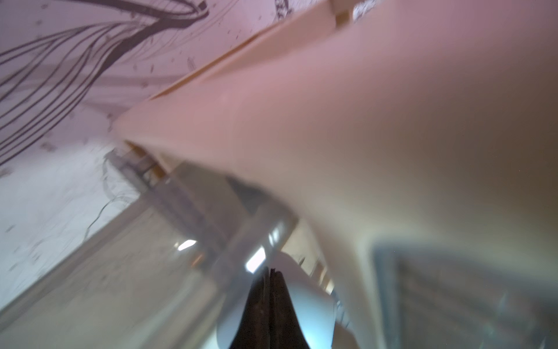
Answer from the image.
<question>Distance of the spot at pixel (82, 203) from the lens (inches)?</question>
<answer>approx. 5.0 inches</answer>
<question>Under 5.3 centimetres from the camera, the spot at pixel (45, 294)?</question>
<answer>no</answer>
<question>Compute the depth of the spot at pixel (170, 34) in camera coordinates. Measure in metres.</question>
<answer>approx. 0.147 metres</answer>
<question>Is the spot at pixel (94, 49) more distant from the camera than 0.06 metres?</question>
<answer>yes</answer>
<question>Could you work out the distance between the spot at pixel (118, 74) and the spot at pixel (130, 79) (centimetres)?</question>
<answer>approx. 0.7 centimetres</answer>
